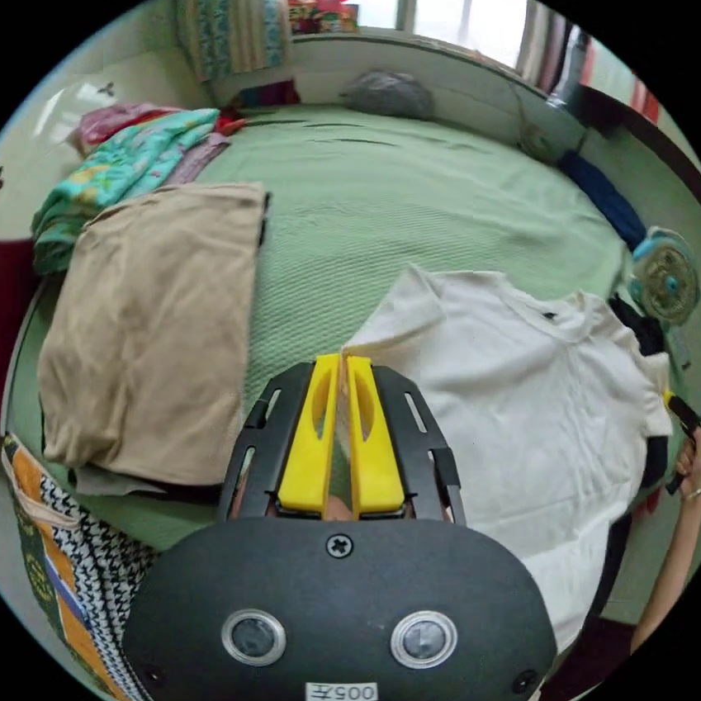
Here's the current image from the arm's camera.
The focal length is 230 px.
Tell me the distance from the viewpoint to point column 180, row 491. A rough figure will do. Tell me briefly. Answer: Seen from the camera, point column 180, row 491 lies at a depth of 14 centimetres.
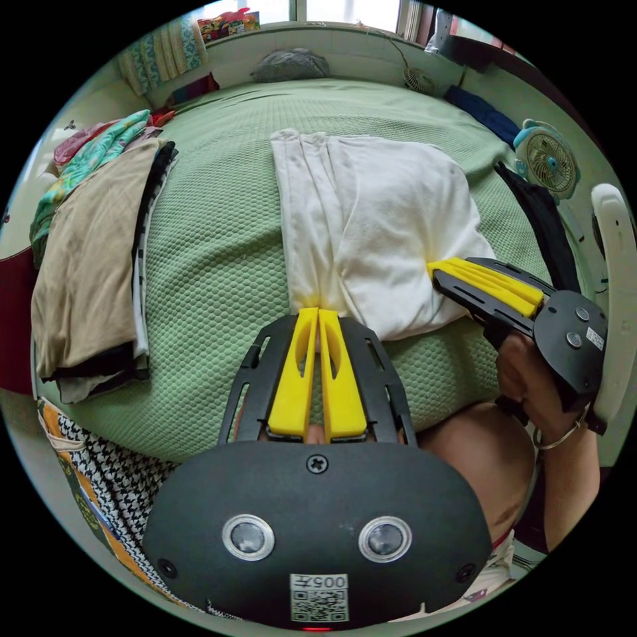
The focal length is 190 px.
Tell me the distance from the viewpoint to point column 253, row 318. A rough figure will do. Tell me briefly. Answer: Seen from the camera, point column 253, row 318 lies at a depth of 14 centimetres.
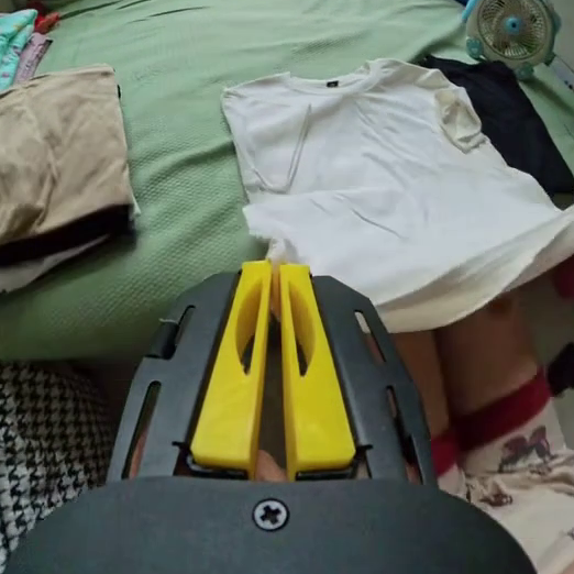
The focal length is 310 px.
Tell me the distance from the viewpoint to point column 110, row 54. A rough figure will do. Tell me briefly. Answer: Seen from the camera, point column 110, row 54 lies at a depth of 48 centimetres.
